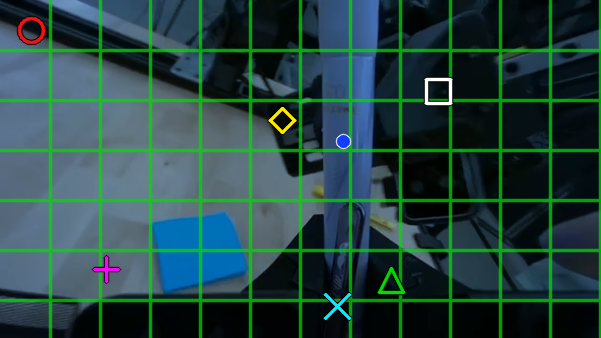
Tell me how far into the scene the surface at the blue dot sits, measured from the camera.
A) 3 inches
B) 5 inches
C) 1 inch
A
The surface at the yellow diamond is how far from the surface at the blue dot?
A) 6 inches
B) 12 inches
A
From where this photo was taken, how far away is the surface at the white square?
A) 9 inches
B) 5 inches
B
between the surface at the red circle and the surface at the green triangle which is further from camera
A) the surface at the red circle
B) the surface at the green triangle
A
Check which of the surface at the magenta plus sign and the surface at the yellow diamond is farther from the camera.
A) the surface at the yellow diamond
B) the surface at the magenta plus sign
B
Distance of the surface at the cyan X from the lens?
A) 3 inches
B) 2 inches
A
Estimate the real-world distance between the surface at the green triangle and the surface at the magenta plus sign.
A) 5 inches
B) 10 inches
B
